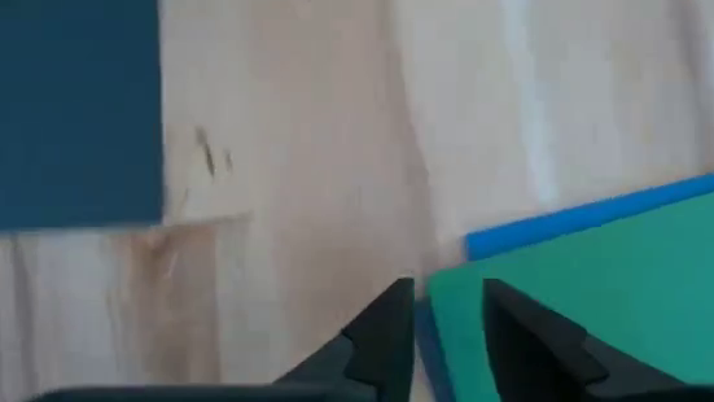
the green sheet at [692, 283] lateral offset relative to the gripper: right 9.2 centimeters
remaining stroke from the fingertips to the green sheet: 4.2 centimeters
